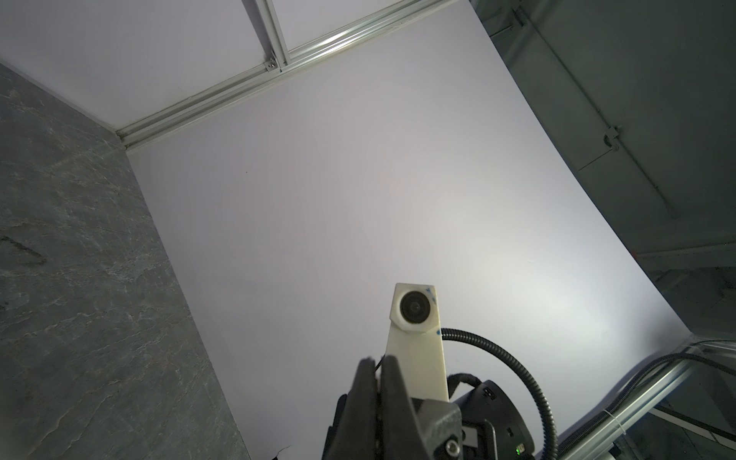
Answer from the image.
Work out how far the spot at <225, 69> is from the camera's viewpoint.
[a] 24 inches
[b] 44 inches
[c] 81 inches
[d] 149 inches
a
Let me know the depth of the spot at <73, 383>.
[a] 10 inches
[b] 40 inches
[c] 16 inches
[d] 25 inches
a
How far back from the lens is the spot at <218, 413>?
[a] 17 inches
[b] 53 inches
[c] 25 inches
[d] 36 inches
a
Depth of the spot at <543, 171> from the viewer?
[a] 6 inches
[b] 13 inches
[c] 27 inches
[d] 3 inches
c
Where along the depth axis is the spot at <173, 424>, counting from the camera?
[a] 38 inches
[b] 19 inches
[c] 27 inches
[d] 14 inches
d
is the spot at <138, 109> further away than 16 inches from cam
[a] No
[b] Yes
b
